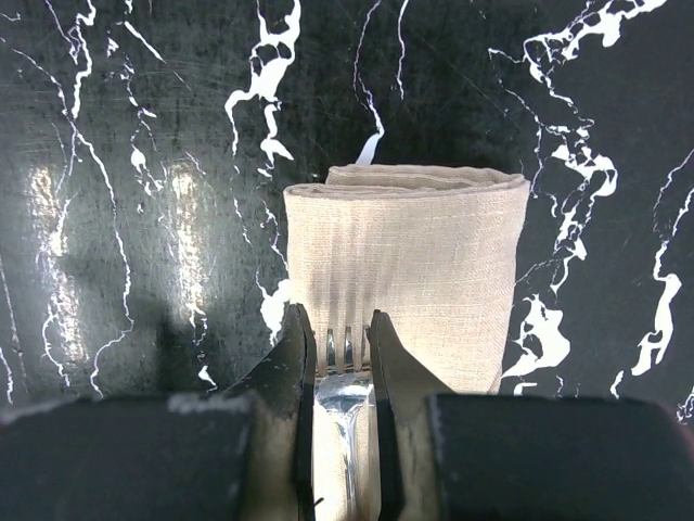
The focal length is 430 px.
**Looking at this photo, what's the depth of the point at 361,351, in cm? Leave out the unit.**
17.4

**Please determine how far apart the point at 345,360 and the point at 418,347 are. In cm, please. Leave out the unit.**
3.1

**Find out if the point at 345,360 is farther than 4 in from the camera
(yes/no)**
Yes

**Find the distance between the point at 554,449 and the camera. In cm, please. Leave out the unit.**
3.2

